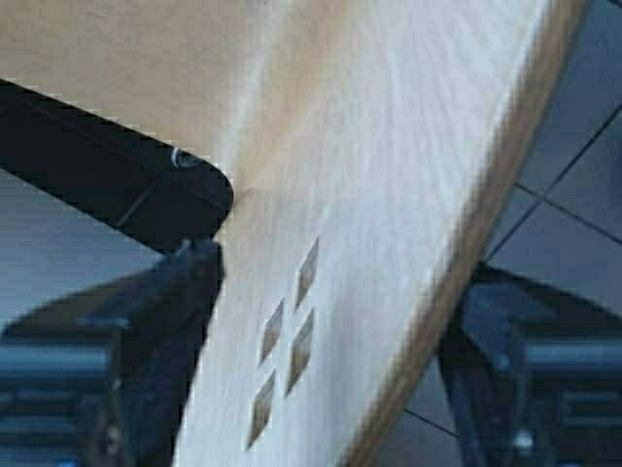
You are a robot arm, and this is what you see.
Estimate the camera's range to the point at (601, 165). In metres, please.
0.984 metres

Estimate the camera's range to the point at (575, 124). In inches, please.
37.7 inches

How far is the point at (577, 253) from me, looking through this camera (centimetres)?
107.0 centimetres

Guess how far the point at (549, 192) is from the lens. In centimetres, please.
102.3 centimetres

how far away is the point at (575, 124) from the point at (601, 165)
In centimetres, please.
8.4 centimetres

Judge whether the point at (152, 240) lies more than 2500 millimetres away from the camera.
No

